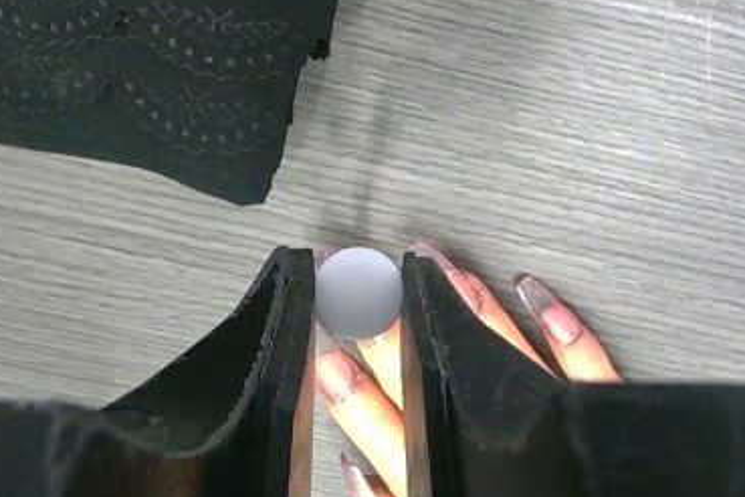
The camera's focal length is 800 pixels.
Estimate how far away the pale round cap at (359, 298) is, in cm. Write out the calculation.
True size ≈ 1.7 cm
Endpoints: (359, 247), (359, 340)
Size in the image = 340 - 247 = 93 px
Depth = focal length × true size / size in the image = 800 × 1.7 / 93 = 14.6 cm
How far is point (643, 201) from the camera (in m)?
0.19
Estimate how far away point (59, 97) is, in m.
0.16
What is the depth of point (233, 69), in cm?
15.1
